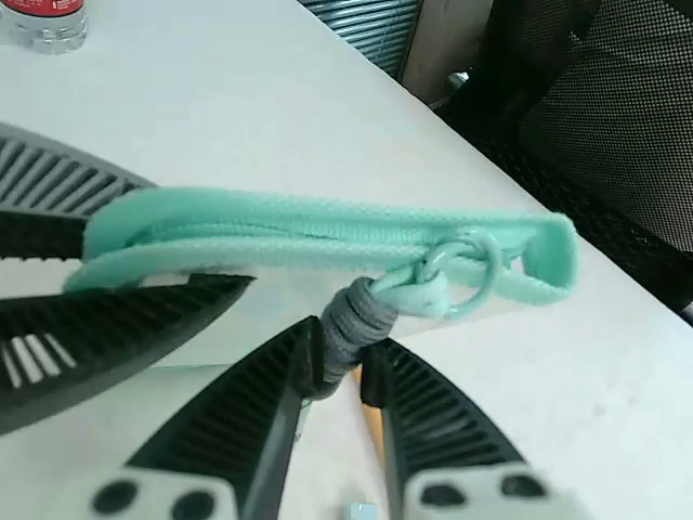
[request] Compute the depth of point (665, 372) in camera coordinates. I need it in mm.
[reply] ~395 millimetres
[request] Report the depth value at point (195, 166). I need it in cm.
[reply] ~36.9 centimetres
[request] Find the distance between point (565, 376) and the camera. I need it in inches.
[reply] ~14.4 inches
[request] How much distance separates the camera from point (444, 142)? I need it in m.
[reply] ~0.473 metres
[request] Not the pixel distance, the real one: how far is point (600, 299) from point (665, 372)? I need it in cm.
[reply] ~7.4 centimetres
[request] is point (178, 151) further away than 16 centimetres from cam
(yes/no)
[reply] yes
